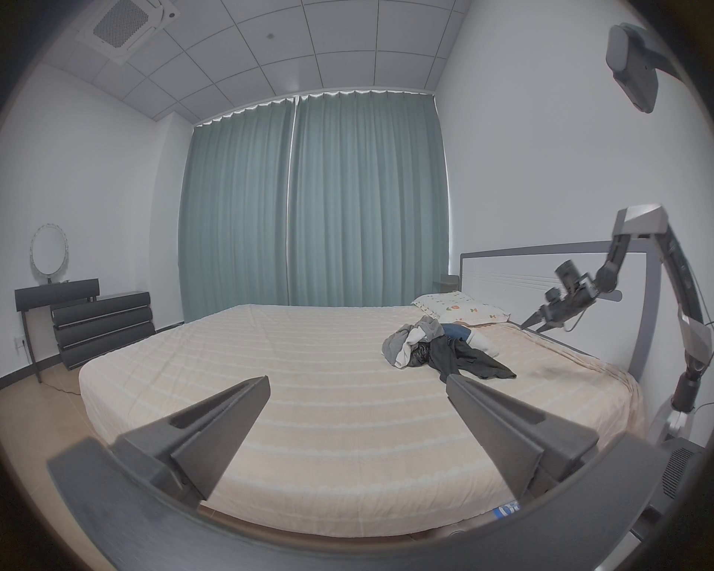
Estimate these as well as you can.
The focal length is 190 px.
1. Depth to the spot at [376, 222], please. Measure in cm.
189.3 cm
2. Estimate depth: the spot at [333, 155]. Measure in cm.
182.3 cm
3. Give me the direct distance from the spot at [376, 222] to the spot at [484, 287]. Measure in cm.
117.9 cm
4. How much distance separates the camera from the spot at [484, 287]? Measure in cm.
121.7 cm
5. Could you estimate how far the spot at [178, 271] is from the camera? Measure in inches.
79.5 in
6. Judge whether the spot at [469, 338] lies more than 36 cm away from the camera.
yep
